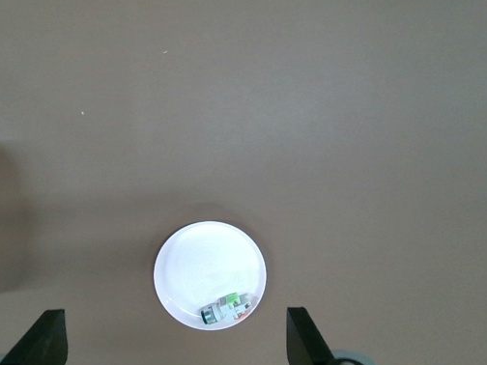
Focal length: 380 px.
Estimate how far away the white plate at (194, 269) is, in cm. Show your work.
Actual span ≈ 18.5 cm
Opposite edges: (154, 276), (266, 276)
Span in the image = 266 - 154 = 112 px
Depth = focal length · actual span / span in the image = 380 · 18.5 / 112 = 62.8 cm
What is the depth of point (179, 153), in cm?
61.4
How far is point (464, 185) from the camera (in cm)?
61.0
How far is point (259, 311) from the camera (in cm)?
63.4
